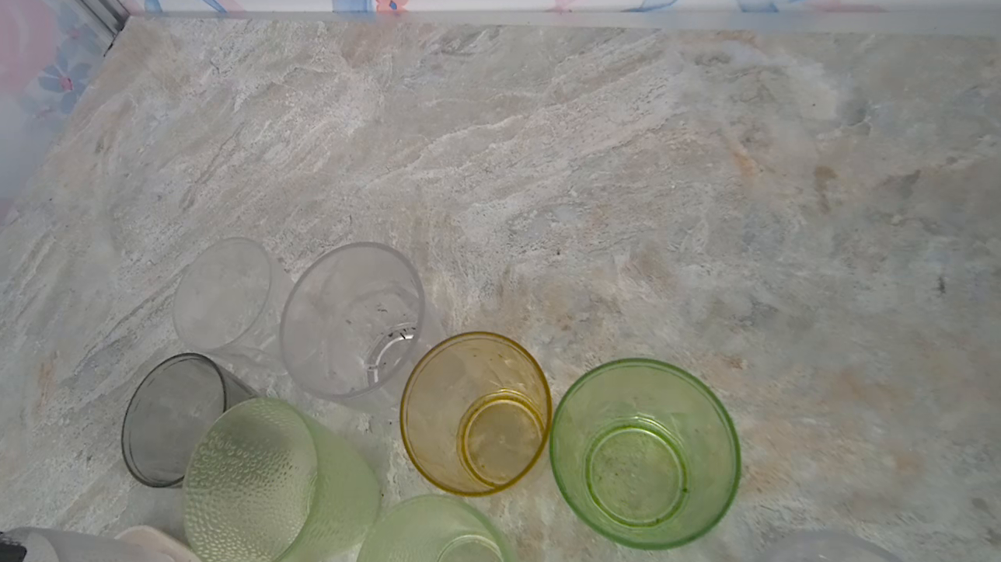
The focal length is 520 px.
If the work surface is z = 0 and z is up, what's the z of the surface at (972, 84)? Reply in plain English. Its height is 0.0 centimetres.
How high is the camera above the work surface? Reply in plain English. It's 31.5 centimetres up.
